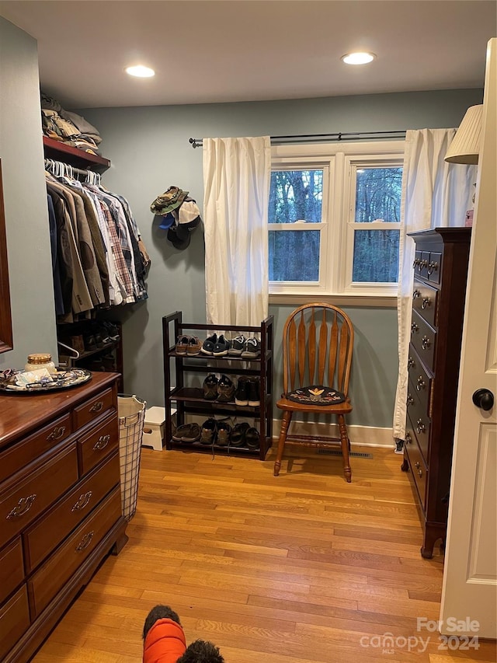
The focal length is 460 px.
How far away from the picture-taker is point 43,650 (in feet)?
5.41

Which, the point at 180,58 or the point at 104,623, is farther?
the point at 180,58

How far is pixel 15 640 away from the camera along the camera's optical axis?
146cm

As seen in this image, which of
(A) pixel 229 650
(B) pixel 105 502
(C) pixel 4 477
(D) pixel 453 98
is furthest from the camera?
(D) pixel 453 98

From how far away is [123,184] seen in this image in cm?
339

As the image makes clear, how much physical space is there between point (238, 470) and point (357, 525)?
2.90 ft

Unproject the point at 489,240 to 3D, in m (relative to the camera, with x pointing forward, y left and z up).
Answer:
(1.46, -0.76, 0.29)

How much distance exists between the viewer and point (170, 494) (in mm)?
2699

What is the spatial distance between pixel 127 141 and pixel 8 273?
1711 mm

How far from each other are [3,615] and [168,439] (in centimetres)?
193

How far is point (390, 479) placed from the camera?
289 centimetres

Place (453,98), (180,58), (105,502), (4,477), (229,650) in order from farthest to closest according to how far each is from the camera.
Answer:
1. (453,98)
2. (180,58)
3. (105,502)
4. (229,650)
5. (4,477)

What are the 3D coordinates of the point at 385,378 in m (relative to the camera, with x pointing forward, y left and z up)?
(3.29, -0.97, -0.34)

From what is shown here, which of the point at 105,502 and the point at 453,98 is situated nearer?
the point at 105,502

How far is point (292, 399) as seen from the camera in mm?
2939

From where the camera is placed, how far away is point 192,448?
329 cm

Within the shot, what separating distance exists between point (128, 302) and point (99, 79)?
1339 millimetres

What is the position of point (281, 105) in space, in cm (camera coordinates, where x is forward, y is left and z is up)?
(312, -22, 152)

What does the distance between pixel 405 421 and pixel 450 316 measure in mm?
1279

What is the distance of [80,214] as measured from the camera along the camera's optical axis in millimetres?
2648

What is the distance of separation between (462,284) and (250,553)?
60.6 inches

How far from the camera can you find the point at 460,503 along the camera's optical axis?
1.63 meters

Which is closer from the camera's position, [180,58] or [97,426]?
[97,426]
